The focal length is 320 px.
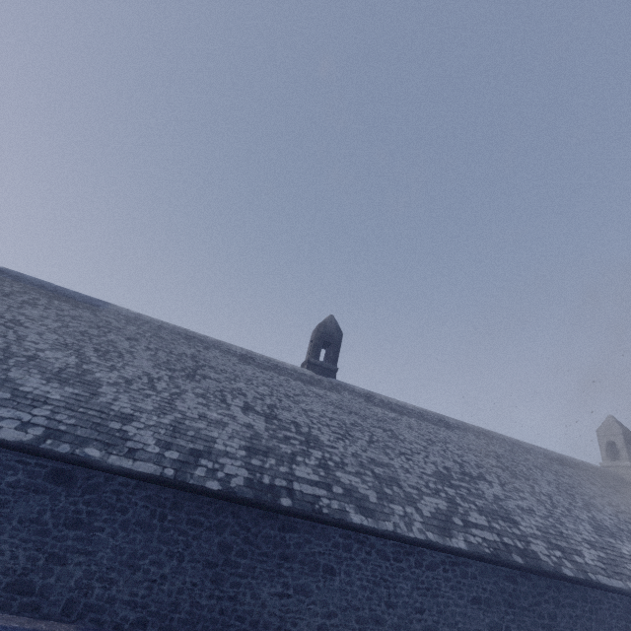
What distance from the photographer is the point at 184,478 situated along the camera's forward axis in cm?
807

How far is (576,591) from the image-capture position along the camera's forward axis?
10.4 metres

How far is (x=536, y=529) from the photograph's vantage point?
1198cm

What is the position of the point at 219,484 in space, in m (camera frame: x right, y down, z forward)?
(-2.53, 4.45, 8.31)

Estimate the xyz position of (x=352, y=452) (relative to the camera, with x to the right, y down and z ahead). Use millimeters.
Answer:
(1422, 5251, 12133)

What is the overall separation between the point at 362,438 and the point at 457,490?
13.5 feet

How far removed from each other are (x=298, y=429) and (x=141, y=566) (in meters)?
6.04

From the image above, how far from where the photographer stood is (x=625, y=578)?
1139 centimetres

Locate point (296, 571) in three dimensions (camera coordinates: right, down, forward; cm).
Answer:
(-49, 658, 812)

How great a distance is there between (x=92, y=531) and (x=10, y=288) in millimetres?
11451

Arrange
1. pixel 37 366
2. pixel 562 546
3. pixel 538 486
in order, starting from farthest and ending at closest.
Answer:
pixel 538 486
pixel 562 546
pixel 37 366

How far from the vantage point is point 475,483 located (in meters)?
13.4

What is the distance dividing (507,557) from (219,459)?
31.3 ft

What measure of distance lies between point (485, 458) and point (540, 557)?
220 inches

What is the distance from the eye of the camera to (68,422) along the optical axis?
27.2 ft

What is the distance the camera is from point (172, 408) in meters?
10.3

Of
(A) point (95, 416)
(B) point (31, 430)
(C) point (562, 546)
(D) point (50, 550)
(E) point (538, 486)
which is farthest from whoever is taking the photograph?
(E) point (538, 486)

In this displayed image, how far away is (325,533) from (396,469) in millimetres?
4526

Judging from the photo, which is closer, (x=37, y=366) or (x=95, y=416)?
(x=95, y=416)

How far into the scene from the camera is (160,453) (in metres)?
8.52

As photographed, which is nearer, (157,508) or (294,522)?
(157,508)

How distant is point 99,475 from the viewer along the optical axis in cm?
762
